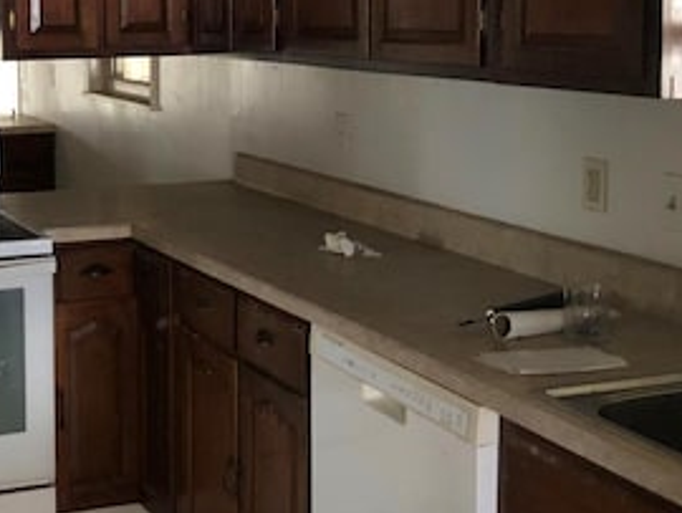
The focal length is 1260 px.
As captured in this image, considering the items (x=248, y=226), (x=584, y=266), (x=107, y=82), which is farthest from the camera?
(x=107, y=82)

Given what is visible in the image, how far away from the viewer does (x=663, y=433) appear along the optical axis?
215 centimetres

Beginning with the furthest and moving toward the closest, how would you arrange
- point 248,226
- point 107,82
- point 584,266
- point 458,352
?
point 107,82 > point 248,226 > point 584,266 > point 458,352

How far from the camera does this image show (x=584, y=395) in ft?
6.92

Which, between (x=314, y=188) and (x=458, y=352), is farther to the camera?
(x=314, y=188)

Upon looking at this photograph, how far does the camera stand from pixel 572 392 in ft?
6.92

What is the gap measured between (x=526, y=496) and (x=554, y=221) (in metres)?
0.89

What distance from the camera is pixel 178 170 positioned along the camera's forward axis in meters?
4.59

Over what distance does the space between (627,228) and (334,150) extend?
1151mm

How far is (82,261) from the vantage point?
11.3 feet

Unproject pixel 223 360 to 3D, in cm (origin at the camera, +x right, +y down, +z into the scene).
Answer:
(-28, 25, 307)

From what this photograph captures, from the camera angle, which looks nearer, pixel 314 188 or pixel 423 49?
pixel 423 49

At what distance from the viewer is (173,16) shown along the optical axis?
3.87 m

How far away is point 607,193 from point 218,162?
187 cm

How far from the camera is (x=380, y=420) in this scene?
95.0 inches

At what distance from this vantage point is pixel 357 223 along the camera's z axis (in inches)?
137

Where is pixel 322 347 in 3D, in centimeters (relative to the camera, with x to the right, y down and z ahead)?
(-4, 18, 259)

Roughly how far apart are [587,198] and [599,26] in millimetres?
554

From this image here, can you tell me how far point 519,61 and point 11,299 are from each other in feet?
4.89

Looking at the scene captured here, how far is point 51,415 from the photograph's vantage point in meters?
3.33

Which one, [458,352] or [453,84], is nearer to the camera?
[458,352]

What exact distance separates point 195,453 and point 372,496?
926 millimetres

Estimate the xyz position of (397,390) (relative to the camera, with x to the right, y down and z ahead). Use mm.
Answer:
(97, 237, 2343)
